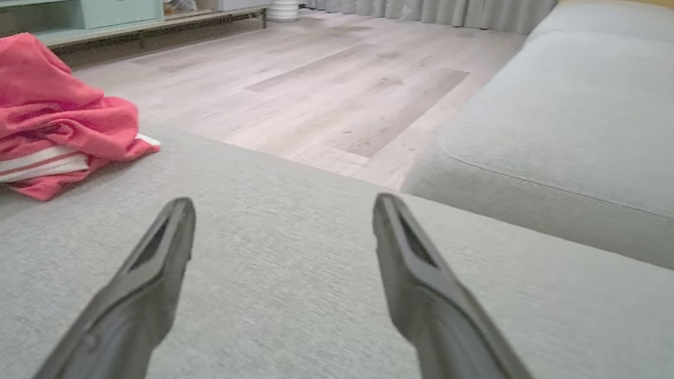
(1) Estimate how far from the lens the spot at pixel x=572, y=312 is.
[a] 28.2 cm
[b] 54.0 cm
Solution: a
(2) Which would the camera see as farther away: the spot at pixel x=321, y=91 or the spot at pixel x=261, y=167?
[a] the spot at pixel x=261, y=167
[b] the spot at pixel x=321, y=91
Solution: b
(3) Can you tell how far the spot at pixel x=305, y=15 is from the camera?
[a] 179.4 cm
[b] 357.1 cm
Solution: b
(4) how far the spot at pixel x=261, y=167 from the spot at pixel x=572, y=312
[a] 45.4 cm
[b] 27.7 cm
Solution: b
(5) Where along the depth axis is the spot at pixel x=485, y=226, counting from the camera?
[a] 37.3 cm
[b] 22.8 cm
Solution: a
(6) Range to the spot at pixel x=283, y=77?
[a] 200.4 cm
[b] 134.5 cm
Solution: a
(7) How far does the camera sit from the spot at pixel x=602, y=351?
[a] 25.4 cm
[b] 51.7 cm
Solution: a
